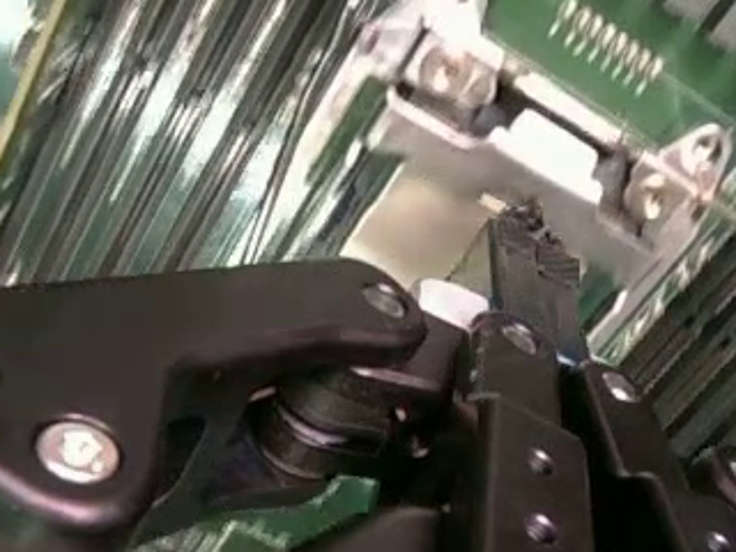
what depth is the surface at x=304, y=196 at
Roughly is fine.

172 mm

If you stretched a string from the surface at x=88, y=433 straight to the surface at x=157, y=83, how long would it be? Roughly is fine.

101 mm

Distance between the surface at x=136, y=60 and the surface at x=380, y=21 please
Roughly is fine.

42 mm

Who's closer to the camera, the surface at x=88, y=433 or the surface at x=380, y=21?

The surface at x=88, y=433

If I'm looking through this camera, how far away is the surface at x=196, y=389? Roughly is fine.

93 mm

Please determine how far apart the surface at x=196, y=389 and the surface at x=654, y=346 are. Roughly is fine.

122 mm

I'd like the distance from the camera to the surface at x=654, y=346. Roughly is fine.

188 mm

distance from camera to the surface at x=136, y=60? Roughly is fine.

161 mm

